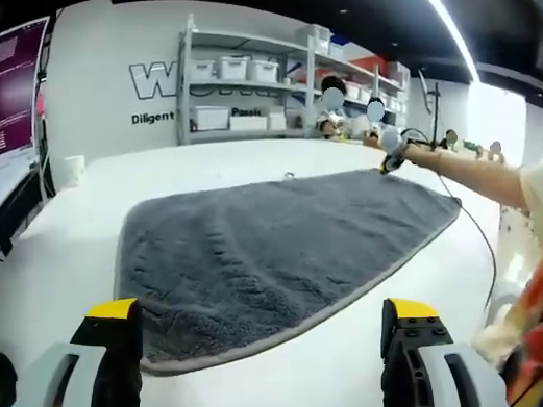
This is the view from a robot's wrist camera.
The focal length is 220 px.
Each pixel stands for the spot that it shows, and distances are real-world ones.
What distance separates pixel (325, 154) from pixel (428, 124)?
16.2 feet
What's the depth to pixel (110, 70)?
5.5 feet
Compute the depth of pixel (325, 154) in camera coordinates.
3.0 feet
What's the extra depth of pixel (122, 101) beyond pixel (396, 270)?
5.5 feet
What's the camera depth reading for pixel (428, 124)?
13.1 feet
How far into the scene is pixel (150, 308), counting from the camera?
0.5 feet
